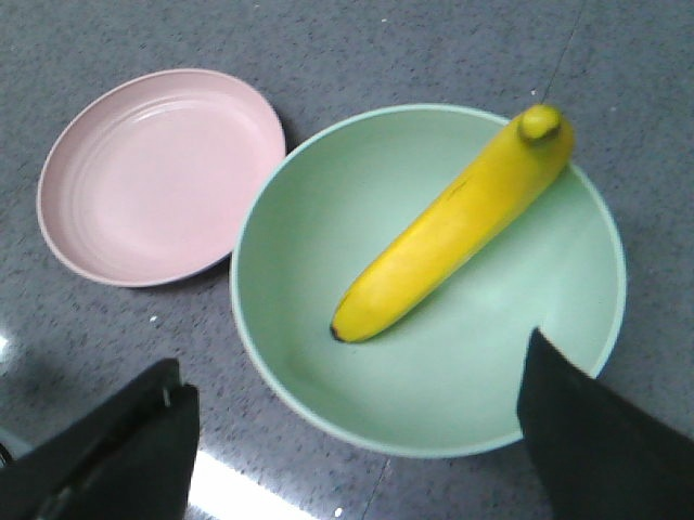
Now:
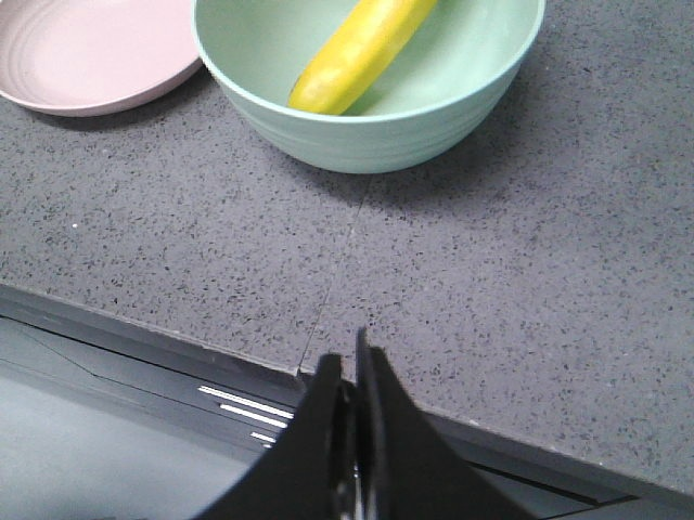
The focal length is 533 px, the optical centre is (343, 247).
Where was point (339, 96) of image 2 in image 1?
[388, 322]
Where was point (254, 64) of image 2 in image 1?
[303, 269]
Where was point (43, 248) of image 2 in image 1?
hidden
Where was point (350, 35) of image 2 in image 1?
[406, 259]
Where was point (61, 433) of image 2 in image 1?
hidden
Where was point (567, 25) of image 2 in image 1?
[661, 219]
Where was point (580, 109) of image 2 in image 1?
[660, 343]
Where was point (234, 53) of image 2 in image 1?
[282, 272]
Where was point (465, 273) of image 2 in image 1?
out of view
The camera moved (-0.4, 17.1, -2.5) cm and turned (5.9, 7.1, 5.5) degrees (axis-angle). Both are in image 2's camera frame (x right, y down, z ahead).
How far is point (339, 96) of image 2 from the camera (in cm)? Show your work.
Same point in image 1: (388, 322)
Lens distortion: small
Without the rotation = (388, 322) rotated by (-5.9, -7.1, -5.5) degrees = (332, 377)
Shift in y = 377 − 96 = 281 px
Pixels from centre = 377 − 247 = 130 px
Depth = (focal length × move down − pixels from centre × move ahead) ÷ shift = (533 × 17.1 − 130 × (-2.5)) ÷ 281 = (9114.3 − (-325)) ÷ 281 = 9439.3 ÷ 281 = 33.6 cm
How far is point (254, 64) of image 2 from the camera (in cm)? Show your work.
Same point in image 1: (303, 269)
Lens distortion: small
Without the rotation = (303, 269) rotated by (-5.9, -7.1, -5.5) degrees = (240, 332)
Shift in y = 332 − 64 = 268 px
Pixels from centre = 332 − 247 = 85 px
Depth = (focal length × move down − pixels from centre × move ahead) ÷ shift = (533 × 17.1 − 85 × (-2.5)) ÷ 268 = (9114.3 − (-212.5)) ÷ 268 = 9326.8 ÷ 268 = 34.8 cm
